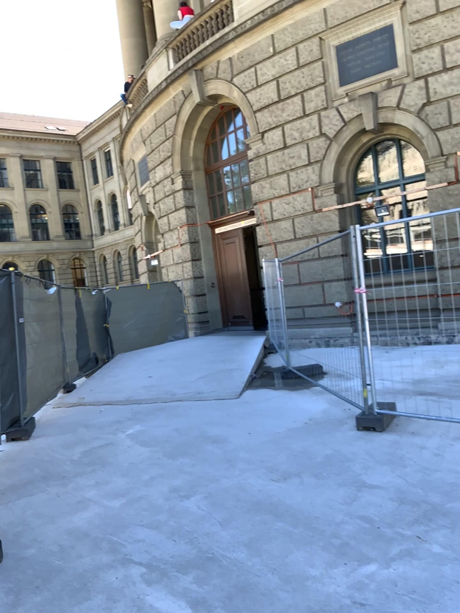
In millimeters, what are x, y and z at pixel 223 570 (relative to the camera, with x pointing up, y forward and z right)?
(-1370, 2648, -42)

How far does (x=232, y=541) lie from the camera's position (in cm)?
294

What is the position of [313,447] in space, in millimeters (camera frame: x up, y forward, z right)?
(-1247, 4469, 723)

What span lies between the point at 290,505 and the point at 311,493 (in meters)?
0.23

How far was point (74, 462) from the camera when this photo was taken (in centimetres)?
470

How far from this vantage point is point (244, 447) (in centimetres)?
466

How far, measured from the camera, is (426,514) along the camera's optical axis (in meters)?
3.05

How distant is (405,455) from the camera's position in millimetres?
4066

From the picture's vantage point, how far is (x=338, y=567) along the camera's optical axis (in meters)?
2.57

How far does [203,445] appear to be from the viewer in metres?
4.85

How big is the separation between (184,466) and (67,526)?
1183mm

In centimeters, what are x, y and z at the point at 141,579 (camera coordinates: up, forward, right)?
(-141, 264, -46)

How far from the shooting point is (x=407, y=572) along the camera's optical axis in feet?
8.12

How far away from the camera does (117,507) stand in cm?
360
